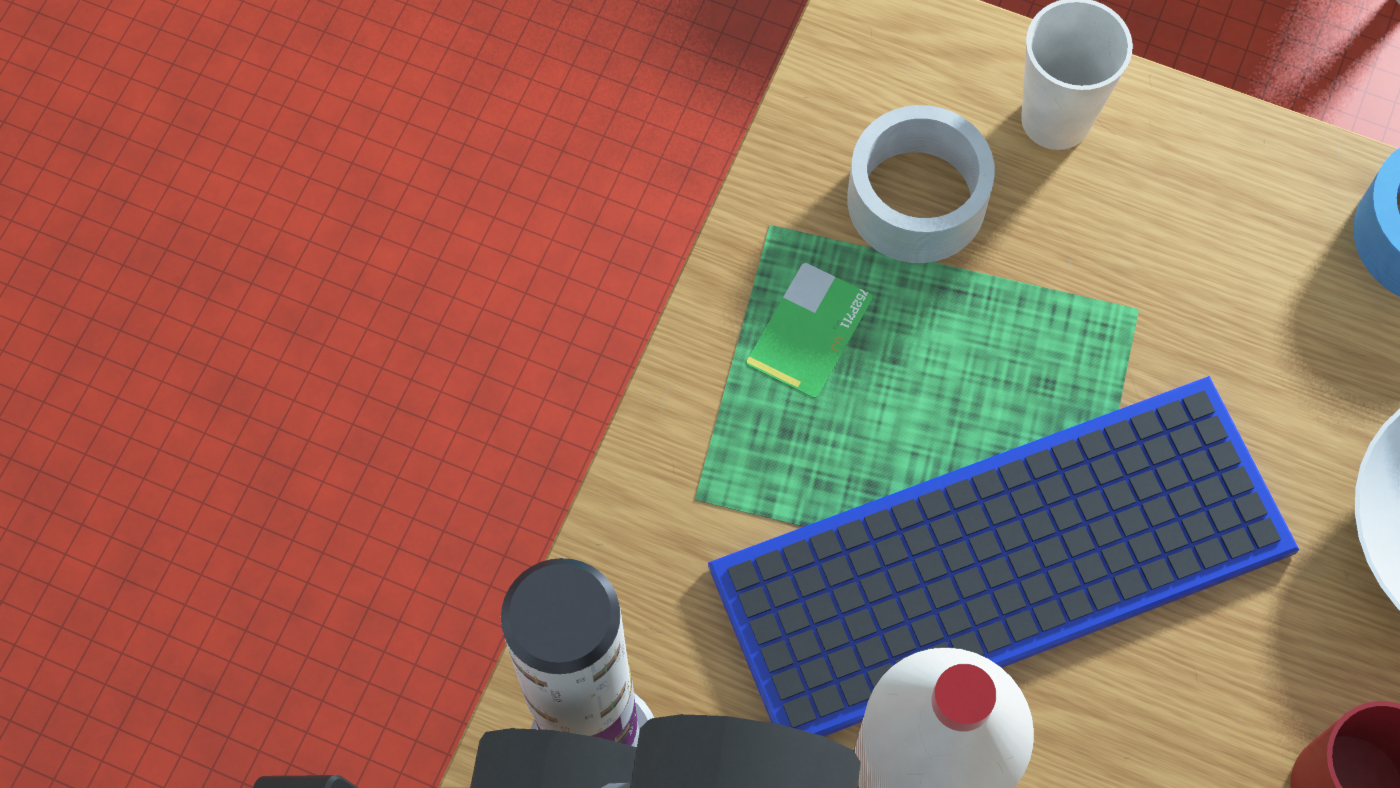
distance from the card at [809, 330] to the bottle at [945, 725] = 45 cm
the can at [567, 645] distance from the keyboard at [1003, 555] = 50 cm
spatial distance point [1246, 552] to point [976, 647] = 19 cm
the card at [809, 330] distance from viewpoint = 143 cm
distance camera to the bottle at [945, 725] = 103 cm
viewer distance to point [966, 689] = 102 cm
